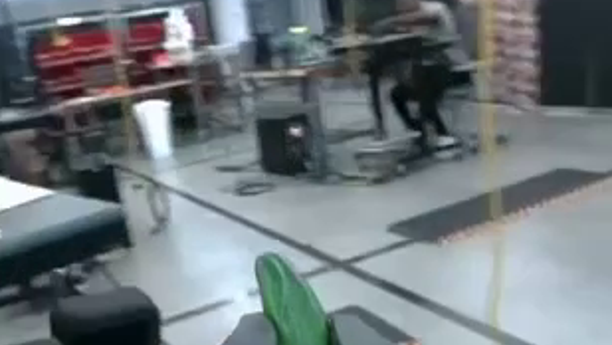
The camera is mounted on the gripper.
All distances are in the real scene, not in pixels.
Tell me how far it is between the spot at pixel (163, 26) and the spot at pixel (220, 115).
That's roughly 81 cm.
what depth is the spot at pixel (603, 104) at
I'd estimate 588 cm.
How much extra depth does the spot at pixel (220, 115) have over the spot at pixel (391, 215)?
I'd say 110 cm.
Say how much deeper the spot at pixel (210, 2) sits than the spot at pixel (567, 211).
by 127 cm
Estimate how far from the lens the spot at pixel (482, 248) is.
I'd estimate 335 cm.
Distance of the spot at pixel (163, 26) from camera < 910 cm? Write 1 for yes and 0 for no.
1
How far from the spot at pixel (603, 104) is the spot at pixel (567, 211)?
That's roughly 253 cm.
